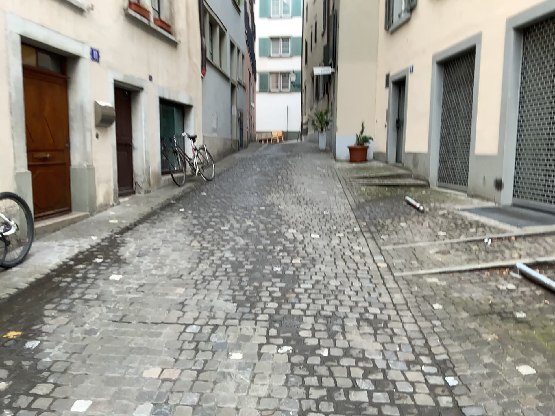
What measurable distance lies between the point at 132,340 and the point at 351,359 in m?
1.34

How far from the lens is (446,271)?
13.3 ft

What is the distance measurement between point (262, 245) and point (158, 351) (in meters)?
2.26

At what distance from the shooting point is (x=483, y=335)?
290cm

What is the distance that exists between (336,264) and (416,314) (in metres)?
1.14

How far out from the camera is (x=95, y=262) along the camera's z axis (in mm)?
4242

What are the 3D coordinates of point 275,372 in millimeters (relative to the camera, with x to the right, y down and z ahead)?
(13, 905, 2529)

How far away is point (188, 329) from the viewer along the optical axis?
3.00m

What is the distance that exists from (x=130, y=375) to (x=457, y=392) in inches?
68.1

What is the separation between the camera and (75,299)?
3424 mm

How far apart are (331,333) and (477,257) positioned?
6.78 feet

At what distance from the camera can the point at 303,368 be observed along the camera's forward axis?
2.58 metres

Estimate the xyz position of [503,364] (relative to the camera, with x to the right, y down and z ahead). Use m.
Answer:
(1.29, 0.87, 2.58)

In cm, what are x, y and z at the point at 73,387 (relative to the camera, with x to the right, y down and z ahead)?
(-103, 93, 237)

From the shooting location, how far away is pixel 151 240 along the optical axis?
499 cm

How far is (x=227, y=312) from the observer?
3264 mm

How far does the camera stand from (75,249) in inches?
182

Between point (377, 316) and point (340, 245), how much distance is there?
1.72 metres
